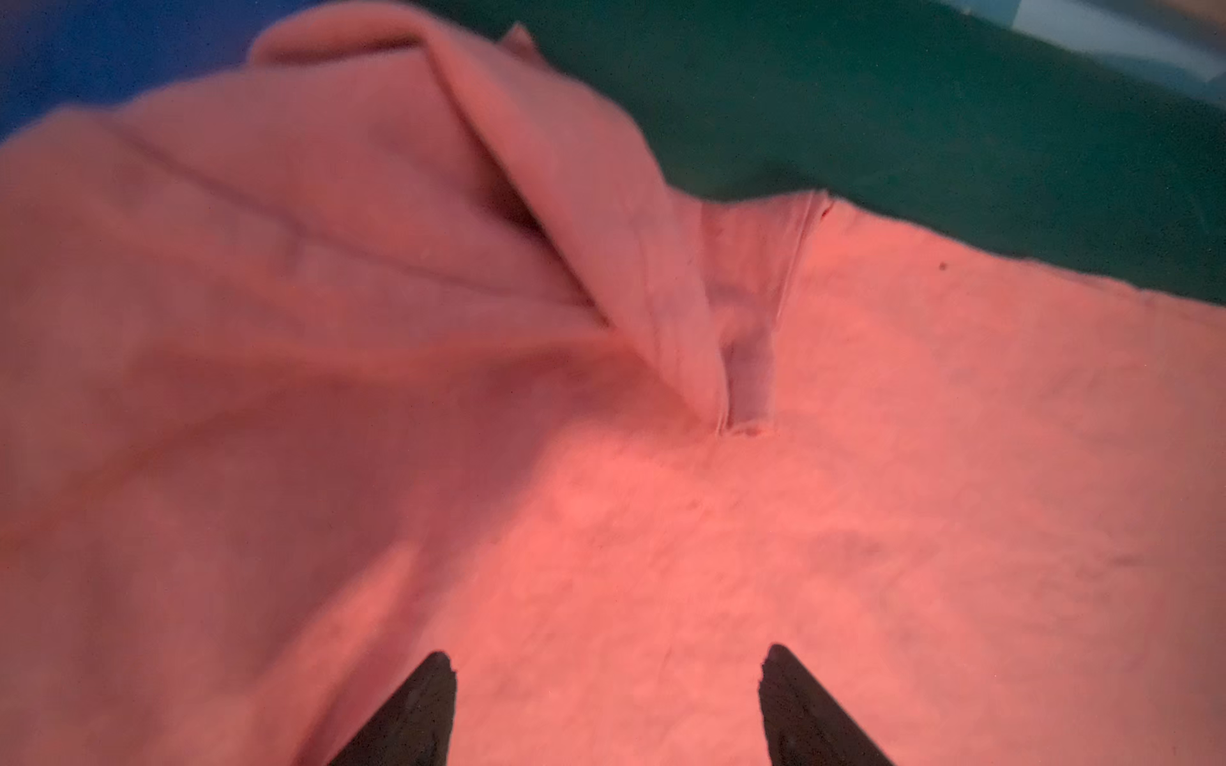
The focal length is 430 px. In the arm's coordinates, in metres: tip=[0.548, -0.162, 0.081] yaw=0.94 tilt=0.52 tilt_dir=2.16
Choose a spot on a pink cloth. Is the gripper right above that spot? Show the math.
Pink cloth: pixel (521, 312)
Where the gripper would land: (568, 562)
Error right in the image ~ -0.017 m
Error up in the image ~ 0.081 m
Image right, in the arm's axes = (cos(yaw), sin(yaw)) = (cos(0.94), sin(0.94)) = (0.590, 0.808)
Image up, in the arm's axes = (-sin(yaw), cos(yaw)) = (-0.808, 0.590)
Move = error right * image right + error up * image up = -0.017 * (0.590, 0.808) + 0.081 * (-0.808, 0.590) = (-0.075, 0.034) m
Goal = tip + move = (0.548, -0.162) + (-0.075, 0.034) = (0.473, -0.128) m
Length of the move = sqrt((-0.075)**2 + 0.034**2) = 0.082 m
Lined up (within 0.02 m)? 0.082 >= 0.02, so no
